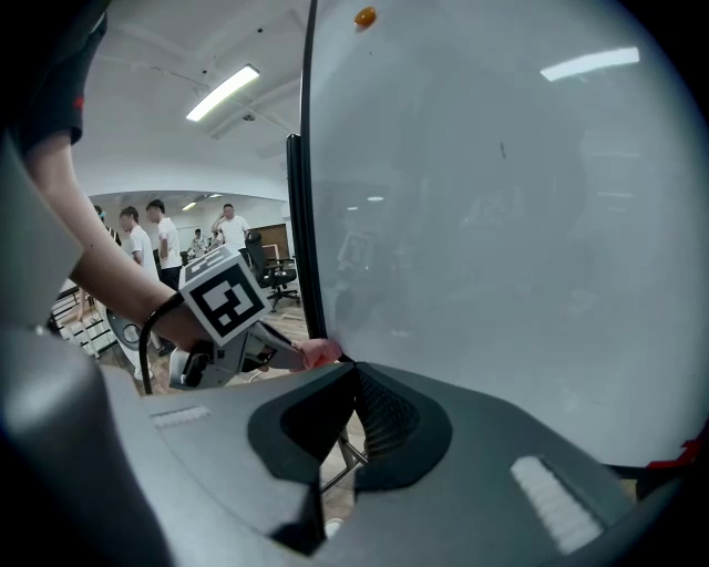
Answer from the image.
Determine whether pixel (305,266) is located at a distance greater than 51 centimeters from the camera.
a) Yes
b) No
b)
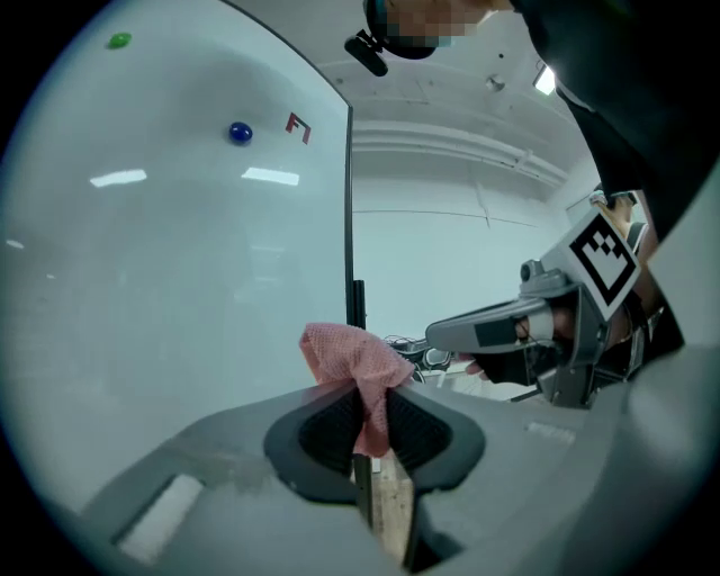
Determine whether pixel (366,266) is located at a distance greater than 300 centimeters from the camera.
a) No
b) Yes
a)
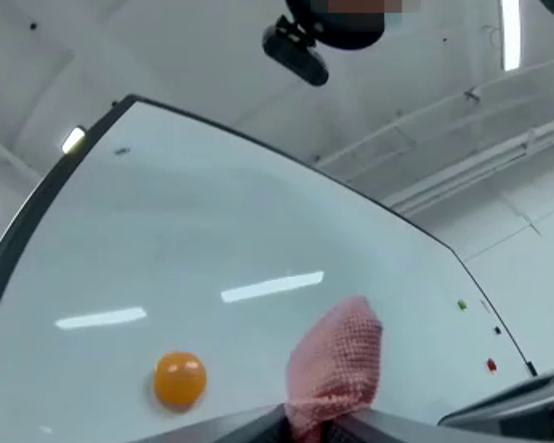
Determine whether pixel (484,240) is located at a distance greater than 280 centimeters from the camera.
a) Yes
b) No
b)
